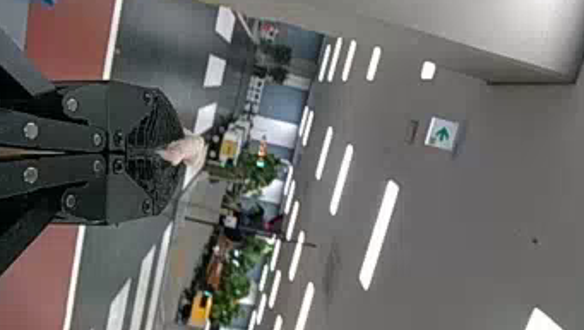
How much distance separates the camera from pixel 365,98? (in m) 6.236 m
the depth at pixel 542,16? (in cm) 177.3 cm
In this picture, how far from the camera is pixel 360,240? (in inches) 191.1 in
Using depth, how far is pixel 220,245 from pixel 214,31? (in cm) 916.5 cm
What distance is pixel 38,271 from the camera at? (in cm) 248.5 cm
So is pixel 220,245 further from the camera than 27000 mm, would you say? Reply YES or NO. NO
